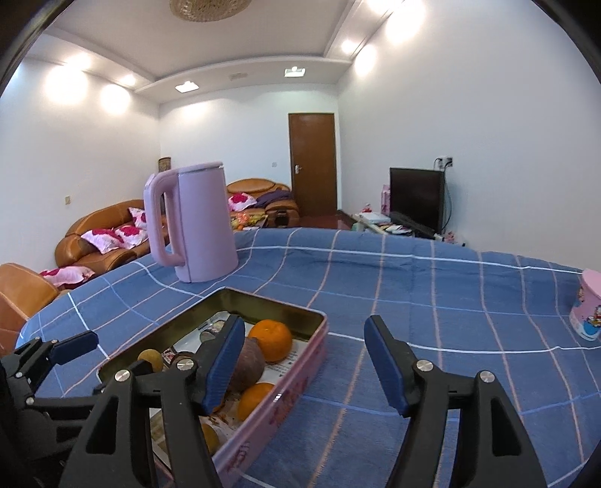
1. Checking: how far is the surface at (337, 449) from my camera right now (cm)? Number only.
13
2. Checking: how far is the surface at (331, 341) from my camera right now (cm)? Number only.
25
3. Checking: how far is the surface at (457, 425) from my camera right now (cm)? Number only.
12
